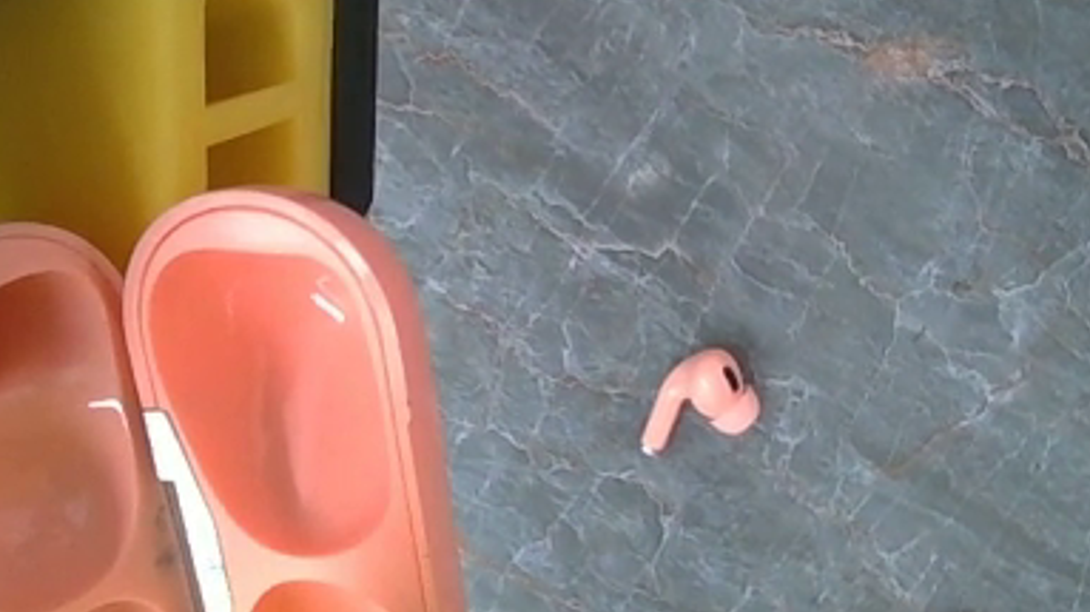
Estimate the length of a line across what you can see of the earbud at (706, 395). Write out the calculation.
True size ≈ 2.5 cm
Edge pixels: (653, 409), (749, 385)
Size in the image = sqrt((749 - 653)^2 + (409 - 385)^2) = 99 px
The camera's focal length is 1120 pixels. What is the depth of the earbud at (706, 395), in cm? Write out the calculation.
Depth = focal length * true size / size in the image = 1120 * 2.5 / 99 = 28.3 cm
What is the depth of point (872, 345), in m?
0.275
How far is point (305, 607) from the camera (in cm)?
9.1
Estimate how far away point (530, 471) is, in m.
0.292
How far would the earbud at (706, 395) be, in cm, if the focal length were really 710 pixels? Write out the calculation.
Depth = focal length * true size / size in the image = 710 * 2.5 / 99 = 17.9 cm
